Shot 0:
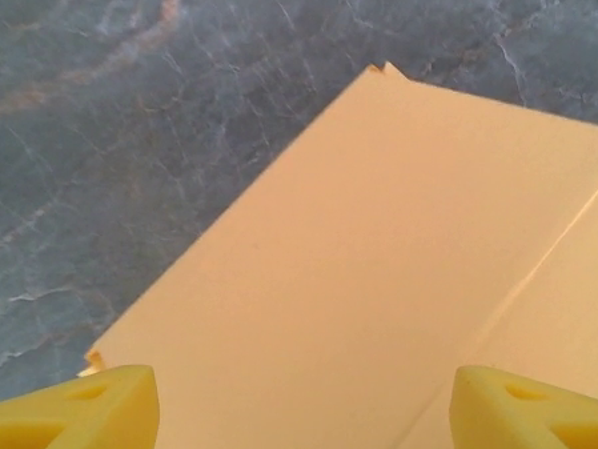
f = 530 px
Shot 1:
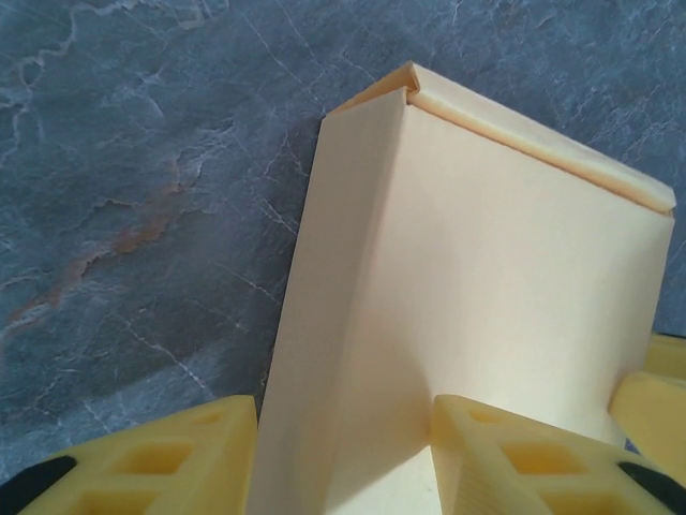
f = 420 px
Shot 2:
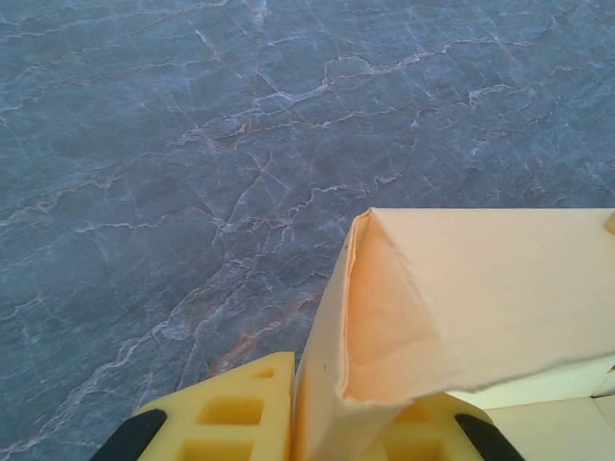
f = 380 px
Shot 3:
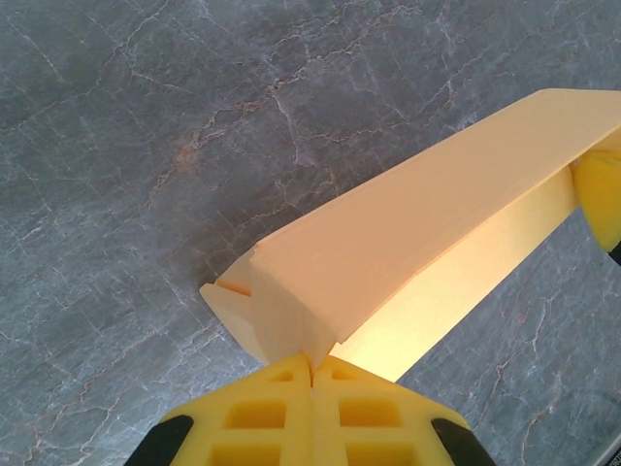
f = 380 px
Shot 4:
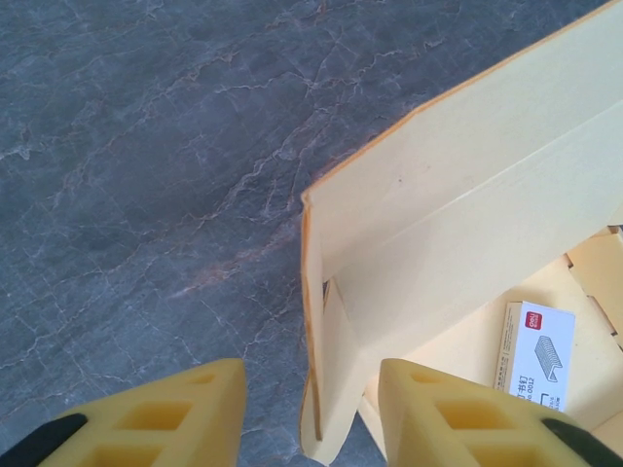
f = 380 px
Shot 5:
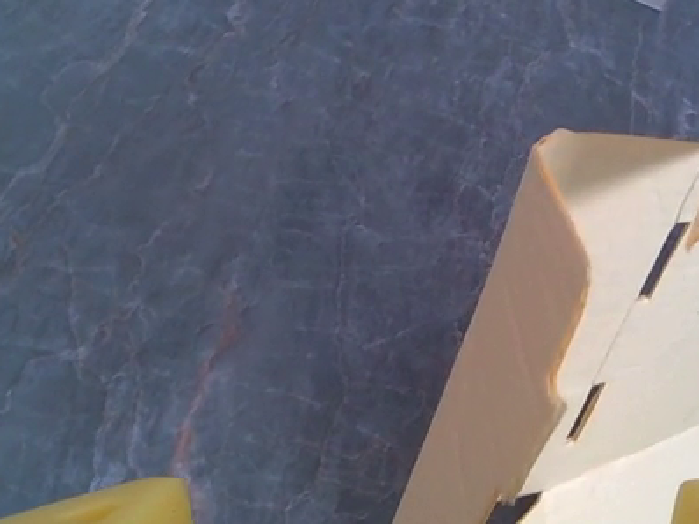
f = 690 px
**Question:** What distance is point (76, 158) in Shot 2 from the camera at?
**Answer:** Approx. 16.1 cm.

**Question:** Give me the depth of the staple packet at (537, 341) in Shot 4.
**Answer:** Approx. 20.4 cm.

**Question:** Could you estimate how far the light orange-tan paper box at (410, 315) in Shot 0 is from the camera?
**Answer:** Approx. 14.1 cm.

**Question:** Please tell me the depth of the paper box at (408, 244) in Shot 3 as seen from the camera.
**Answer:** Approx. 9.0 cm.

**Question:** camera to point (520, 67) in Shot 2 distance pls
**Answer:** Approx. 25.8 cm.

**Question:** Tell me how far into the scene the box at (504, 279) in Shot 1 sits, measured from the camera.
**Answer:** Approx. 9.8 cm.

